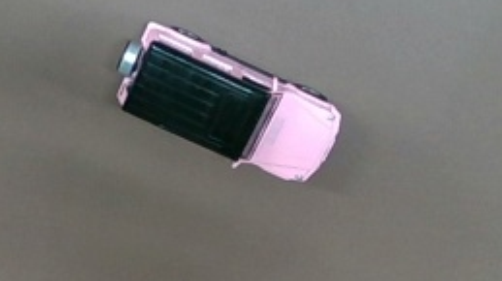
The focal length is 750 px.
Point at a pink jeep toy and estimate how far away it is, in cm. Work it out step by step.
Location: (183, 86)
Endpoints: (123, 57), (326, 152)
Size in pixels = sqrt((326 - 123)^2 + (152 - 57)^2) = 224 px
True size ≈ 12.7 cm
Distance = focal length * true size / size in pixels = 750 * 12.7 / 224 = 42.5 cm
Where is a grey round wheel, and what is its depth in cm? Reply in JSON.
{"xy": [132, 49], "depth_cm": 41.3}
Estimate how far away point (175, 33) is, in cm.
41.6
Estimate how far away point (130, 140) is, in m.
0.46
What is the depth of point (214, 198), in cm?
47.2
